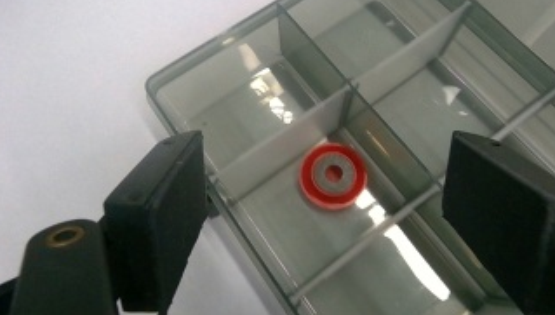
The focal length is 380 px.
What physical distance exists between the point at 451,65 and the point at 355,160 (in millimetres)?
73

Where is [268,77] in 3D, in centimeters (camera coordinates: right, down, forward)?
(-0.4, -4.0, 18.8)

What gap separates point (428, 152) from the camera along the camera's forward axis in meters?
0.173

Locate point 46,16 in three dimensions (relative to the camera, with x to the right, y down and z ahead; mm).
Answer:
(-128, -78, 210)

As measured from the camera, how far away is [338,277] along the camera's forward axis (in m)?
0.160

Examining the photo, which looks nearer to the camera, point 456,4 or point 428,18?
point 456,4

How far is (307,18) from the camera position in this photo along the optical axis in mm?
180

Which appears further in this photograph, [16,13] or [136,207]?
[16,13]

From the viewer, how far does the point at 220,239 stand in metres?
0.168

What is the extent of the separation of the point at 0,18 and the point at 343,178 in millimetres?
207

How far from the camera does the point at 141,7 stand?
20.8 centimetres

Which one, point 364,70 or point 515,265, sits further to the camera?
point 364,70

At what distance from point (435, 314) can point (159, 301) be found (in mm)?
124

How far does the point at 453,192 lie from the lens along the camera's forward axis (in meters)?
0.095

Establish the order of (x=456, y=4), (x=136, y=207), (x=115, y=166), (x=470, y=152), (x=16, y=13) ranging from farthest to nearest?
(x=16, y=13) → (x=115, y=166) → (x=456, y=4) → (x=470, y=152) → (x=136, y=207)

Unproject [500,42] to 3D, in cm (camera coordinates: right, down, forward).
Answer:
(9.2, -4.7, 15.0)

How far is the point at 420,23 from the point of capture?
194 millimetres

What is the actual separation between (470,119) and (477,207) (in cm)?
10.6

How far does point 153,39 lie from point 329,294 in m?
0.155

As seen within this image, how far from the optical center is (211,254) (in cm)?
16.7

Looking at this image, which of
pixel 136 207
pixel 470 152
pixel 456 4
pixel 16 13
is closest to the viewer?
pixel 136 207

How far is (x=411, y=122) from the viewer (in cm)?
17.7

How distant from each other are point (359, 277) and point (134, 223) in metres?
0.115
